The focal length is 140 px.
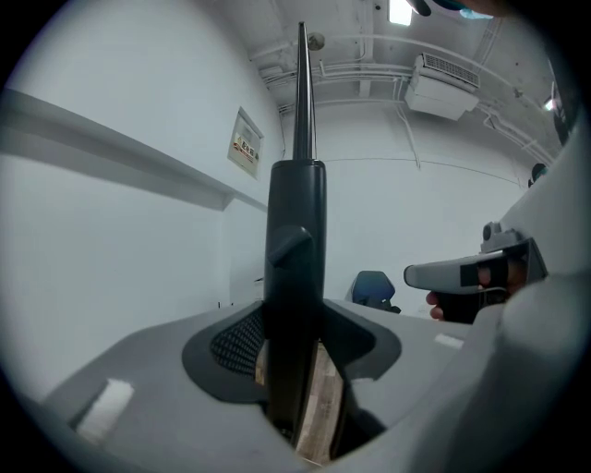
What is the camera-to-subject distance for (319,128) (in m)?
1.642

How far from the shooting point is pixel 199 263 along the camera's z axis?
0.820 meters

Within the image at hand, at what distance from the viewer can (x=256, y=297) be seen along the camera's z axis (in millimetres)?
1368

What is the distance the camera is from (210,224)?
36.22 inches

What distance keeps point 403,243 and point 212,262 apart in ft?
6.108

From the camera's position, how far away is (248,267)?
127.2 centimetres

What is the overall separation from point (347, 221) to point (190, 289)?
5.125ft

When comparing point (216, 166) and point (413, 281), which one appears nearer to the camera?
point (413, 281)

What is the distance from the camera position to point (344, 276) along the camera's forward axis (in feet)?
4.857

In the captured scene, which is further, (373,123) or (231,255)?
(373,123)

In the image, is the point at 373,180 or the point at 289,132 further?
the point at 289,132

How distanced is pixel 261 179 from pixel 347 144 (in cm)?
119.0

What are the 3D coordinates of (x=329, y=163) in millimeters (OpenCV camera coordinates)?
(428, -901, 1594)

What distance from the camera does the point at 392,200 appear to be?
1.377 metres

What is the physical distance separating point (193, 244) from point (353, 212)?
1529mm

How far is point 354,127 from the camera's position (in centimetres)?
151.7

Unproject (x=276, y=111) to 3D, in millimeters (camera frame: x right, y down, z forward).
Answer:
(-258, -1767, 1587)

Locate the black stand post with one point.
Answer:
(295,240)
